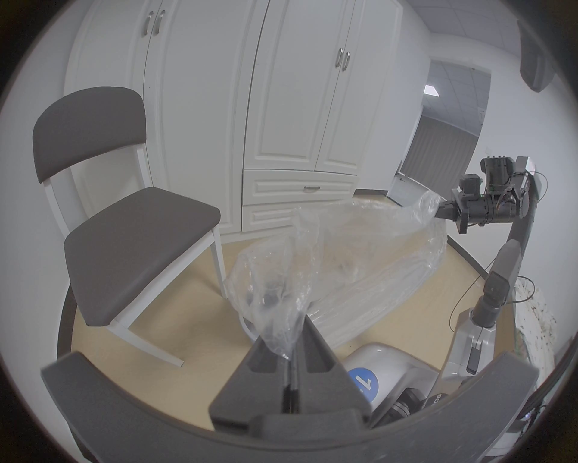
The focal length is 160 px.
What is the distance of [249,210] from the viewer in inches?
32.18

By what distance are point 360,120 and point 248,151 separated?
66.5 cm

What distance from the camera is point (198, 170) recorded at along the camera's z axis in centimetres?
57.5

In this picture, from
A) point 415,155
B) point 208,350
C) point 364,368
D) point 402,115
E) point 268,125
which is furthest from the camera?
point 415,155

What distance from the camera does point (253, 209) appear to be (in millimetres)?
828

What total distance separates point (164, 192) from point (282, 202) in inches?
23.01

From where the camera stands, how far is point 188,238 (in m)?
0.299

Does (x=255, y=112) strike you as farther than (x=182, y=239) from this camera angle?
Yes

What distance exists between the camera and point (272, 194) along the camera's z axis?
803 mm

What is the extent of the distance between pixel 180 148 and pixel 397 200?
9.492ft

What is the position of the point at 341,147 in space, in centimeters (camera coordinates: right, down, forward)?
(30.5, -48.8, 80.9)

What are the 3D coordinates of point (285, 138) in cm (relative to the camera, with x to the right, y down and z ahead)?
(-1.3, -43.2, 65.3)

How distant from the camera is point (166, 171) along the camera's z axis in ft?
1.676

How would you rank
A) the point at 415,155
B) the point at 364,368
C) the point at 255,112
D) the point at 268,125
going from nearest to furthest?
the point at 364,368
the point at 255,112
the point at 268,125
the point at 415,155

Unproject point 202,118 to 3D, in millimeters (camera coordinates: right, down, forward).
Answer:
(-323, -423, 456)

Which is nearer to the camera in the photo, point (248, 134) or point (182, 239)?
point (182, 239)

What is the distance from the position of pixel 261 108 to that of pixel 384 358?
94.4 cm

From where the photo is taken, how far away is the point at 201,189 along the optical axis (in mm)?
629

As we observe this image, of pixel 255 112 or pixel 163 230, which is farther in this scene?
pixel 255 112

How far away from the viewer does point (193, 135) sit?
1.571ft

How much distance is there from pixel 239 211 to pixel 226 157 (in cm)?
28.9

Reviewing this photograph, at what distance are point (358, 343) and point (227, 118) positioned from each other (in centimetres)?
106.7

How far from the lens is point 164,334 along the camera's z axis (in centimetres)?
43.5
